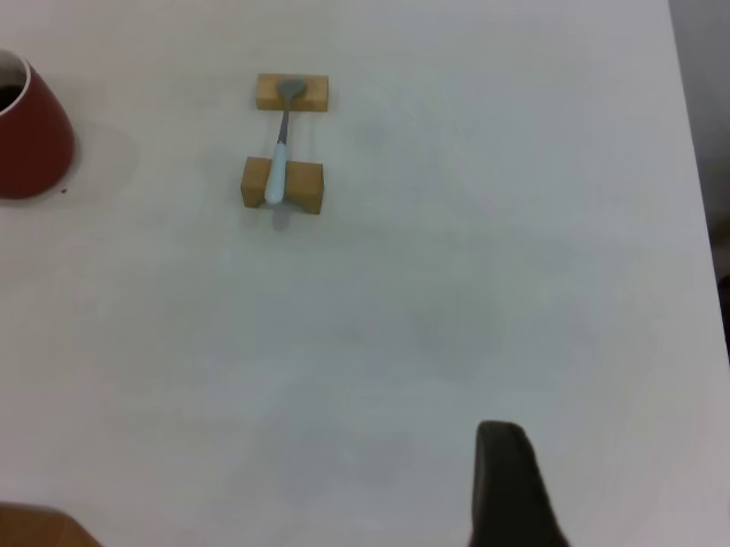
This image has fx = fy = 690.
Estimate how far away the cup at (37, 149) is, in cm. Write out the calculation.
Physical span: about 9.3 cm
Edges: (37, 73), (37, 194)
Span in pixels = 194 - 73 = 121 px
Depth = focal length * physical span / span in pixels = 690 * 9.3 / 121 = 53.0 cm
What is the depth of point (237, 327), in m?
0.490
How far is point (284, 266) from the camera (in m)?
0.513
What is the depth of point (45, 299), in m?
0.498
